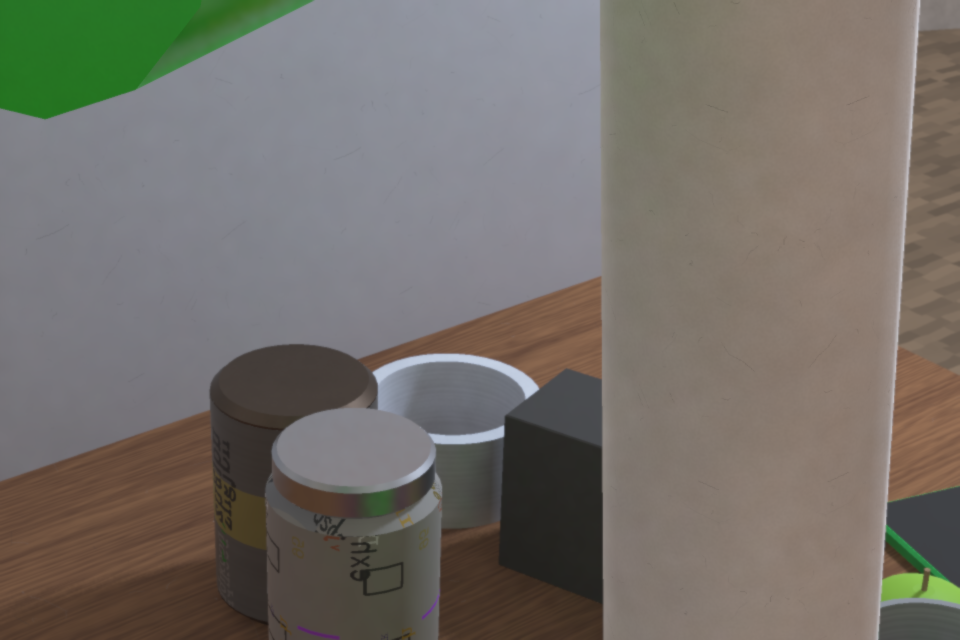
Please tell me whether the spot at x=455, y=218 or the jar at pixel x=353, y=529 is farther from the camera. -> The spot at x=455, y=218.
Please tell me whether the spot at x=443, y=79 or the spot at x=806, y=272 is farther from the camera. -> The spot at x=443, y=79.
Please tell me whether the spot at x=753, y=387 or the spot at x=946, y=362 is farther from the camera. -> The spot at x=946, y=362.
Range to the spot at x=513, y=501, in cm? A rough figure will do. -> 91 cm.
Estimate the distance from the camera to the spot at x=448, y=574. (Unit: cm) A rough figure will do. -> 92 cm.
